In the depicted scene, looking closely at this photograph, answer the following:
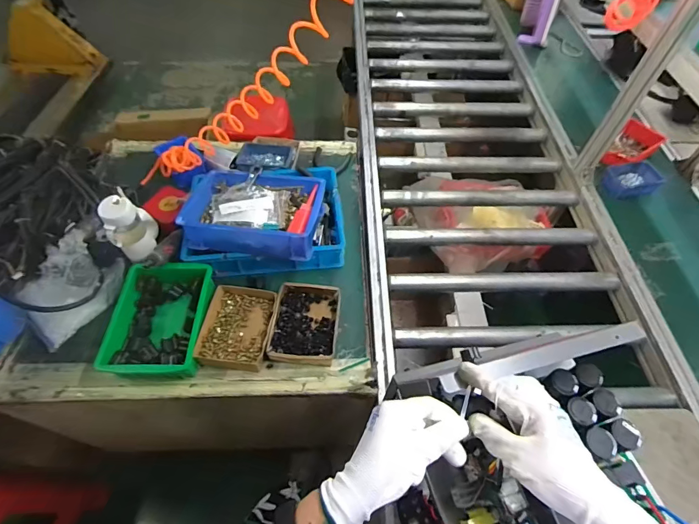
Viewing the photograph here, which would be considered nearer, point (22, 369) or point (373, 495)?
point (373, 495)

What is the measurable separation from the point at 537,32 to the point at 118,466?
91.22 inches

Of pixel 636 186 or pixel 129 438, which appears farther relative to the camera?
pixel 636 186

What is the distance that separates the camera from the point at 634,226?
1095 mm

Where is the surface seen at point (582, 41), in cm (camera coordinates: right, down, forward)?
(102.1, -96.8, 170.9)

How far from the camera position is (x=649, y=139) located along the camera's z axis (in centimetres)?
124.1

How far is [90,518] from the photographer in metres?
1.310

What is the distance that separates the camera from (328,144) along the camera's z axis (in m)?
1.237

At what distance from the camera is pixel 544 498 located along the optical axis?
1.043 feet

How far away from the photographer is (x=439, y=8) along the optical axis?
1972 millimetres

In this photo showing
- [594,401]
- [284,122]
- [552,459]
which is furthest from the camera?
[284,122]

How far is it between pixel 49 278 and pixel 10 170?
1.312 feet

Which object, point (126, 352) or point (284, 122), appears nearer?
point (126, 352)

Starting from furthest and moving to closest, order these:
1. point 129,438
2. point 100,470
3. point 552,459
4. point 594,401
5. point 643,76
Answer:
point 100,470 → point 129,438 → point 643,76 → point 594,401 → point 552,459

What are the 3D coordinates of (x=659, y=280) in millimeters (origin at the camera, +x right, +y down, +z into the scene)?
(778, 46, 977)

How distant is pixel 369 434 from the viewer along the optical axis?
1.195 feet

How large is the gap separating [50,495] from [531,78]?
2.232 metres

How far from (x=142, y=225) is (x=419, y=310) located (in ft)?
4.114

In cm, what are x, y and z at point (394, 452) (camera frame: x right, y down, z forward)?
(3.9, 16.8, 34.3)

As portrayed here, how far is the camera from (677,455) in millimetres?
757

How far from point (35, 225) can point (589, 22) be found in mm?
2353

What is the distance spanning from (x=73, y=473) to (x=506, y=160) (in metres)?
1.765

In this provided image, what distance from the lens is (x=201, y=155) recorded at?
3.578 ft
